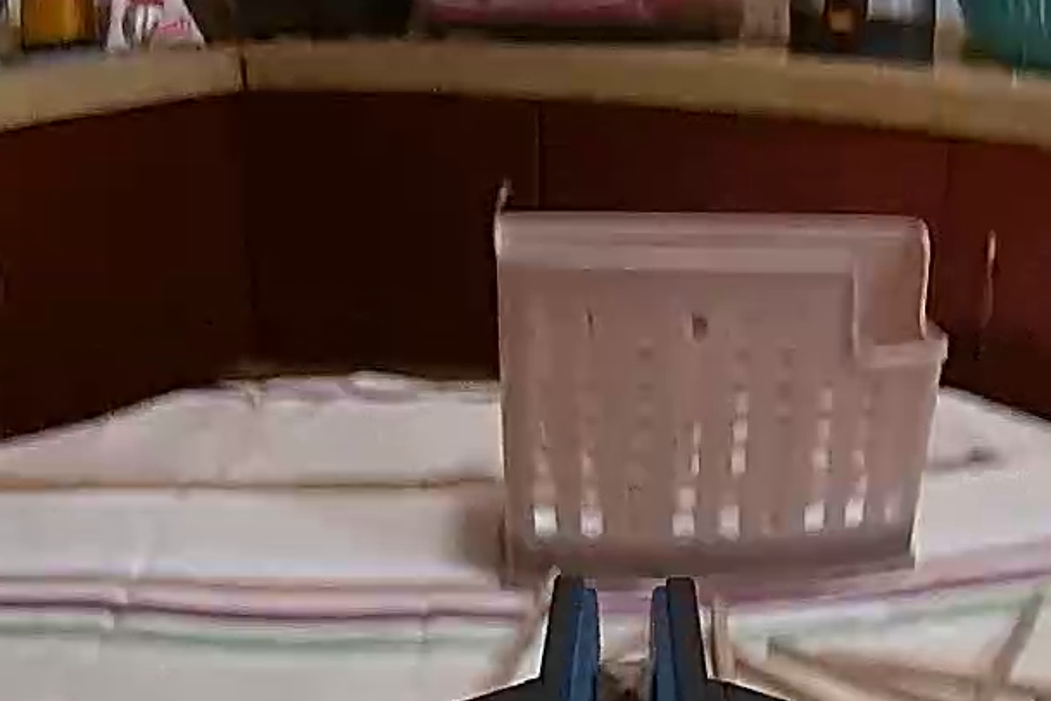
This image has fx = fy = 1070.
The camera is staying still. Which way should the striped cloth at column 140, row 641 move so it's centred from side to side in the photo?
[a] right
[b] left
a

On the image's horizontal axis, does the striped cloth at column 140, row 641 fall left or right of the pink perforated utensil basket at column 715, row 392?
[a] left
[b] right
a

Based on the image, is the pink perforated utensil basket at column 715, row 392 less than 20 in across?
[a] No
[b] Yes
b

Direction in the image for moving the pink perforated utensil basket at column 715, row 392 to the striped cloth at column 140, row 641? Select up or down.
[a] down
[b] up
a

